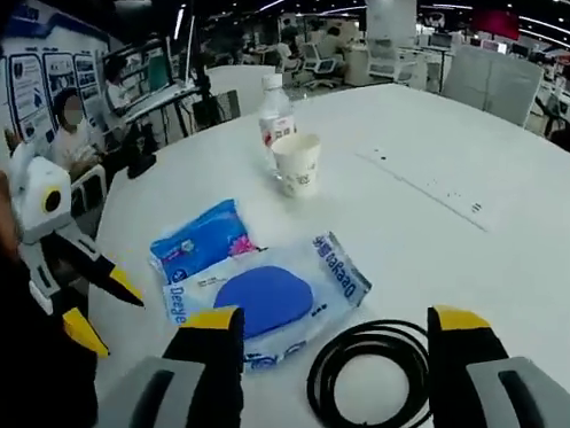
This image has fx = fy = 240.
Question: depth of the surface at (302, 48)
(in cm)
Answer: Approximately 367.7 centimetres.

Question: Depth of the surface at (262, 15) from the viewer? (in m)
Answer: 4.232 metres or so.

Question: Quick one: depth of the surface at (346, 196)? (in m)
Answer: Maybe 0.368 metres.

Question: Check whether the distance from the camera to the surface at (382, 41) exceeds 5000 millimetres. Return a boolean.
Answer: false

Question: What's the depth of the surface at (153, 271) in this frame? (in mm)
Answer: Maybe 321 millimetres.

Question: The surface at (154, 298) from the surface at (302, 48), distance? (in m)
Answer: Somewhere around 4.604 metres.

